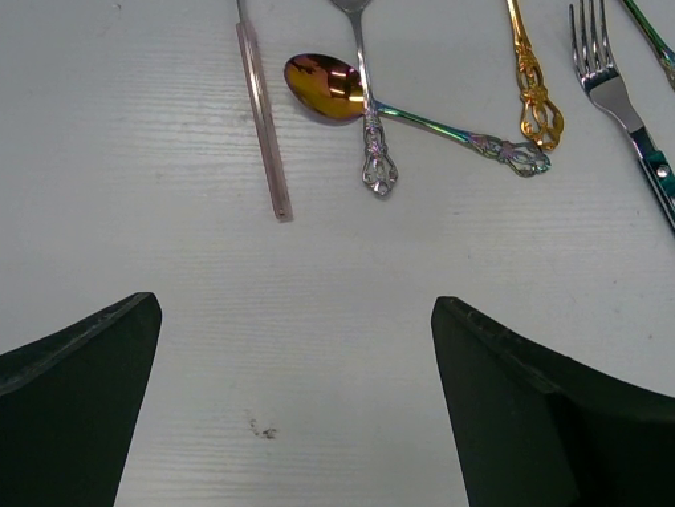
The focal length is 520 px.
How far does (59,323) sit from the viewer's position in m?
0.293

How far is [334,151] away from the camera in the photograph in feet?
0.997

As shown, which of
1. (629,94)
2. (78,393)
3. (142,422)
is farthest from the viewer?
(629,94)

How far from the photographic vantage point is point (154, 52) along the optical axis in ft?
0.980

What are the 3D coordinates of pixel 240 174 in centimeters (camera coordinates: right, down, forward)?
(-5.7, -4.6, 30.0)

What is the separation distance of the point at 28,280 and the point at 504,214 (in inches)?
11.08

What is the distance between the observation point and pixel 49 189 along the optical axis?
29.4cm

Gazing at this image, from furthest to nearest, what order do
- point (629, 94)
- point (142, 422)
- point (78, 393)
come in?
1. point (629, 94)
2. point (142, 422)
3. point (78, 393)

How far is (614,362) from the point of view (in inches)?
12.26

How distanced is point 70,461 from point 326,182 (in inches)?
8.93

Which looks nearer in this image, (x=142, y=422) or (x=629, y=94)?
(x=142, y=422)

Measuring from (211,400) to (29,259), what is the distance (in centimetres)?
13.4

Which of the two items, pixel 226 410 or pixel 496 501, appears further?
pixel 226 410

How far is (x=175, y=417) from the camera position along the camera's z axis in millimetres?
296

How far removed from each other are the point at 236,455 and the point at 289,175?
0.542ft

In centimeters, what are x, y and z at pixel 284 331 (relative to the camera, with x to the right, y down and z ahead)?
(-3.1, 4.5, 30.0)

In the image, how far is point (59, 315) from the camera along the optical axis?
29.3cm

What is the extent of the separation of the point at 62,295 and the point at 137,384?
0.194 m

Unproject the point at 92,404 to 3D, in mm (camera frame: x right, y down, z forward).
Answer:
(-51, 31, 106)

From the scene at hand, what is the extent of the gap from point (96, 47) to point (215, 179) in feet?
0.350

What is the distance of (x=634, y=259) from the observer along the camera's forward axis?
313 mm

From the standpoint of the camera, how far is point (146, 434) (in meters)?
0.294

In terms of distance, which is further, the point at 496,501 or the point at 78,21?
the point at 78,21
